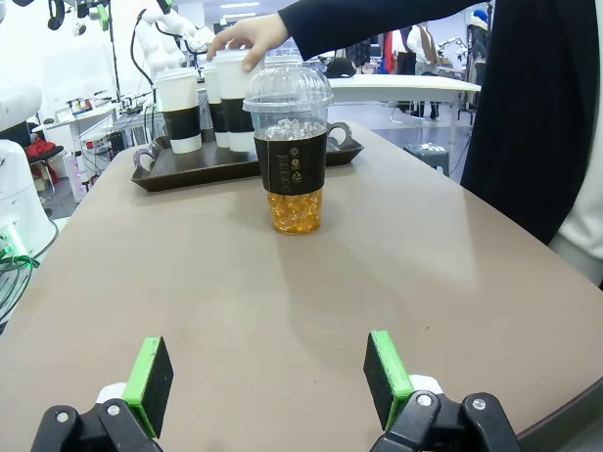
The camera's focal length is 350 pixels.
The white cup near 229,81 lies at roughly 52.9 centimetres from the camera.
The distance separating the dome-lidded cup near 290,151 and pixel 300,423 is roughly 23.7 centimetres.
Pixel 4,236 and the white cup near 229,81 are 58.6 centimetres apart.
